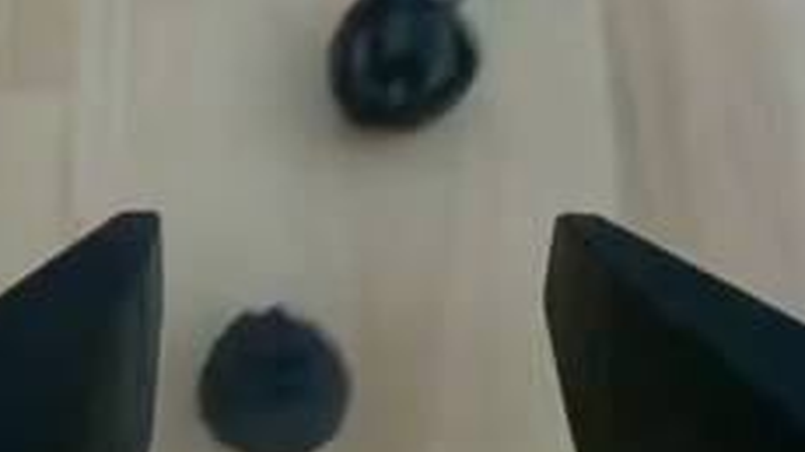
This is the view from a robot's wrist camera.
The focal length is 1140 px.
Input: Suppose the frame gets spun around a half turn. Would the dark cherry at pixel 404,54 then be to the left or right of the dark blackberry at pixel 274,380?
Output: Left
Input: If objects in the photo were listed from top to bottom, which of the dark cherry at pixel 404,54 or the dark blackberry at pixel 274,380 would come later?
Output: The dark blackberry
Input: Nudge the dark cherry at pixel 404,54 a little leftward in the picture: are the dark blackberry at pixel 274,380 and the dark cherry at pixel 404,54 then further apart or closer together?
Output: Closer together
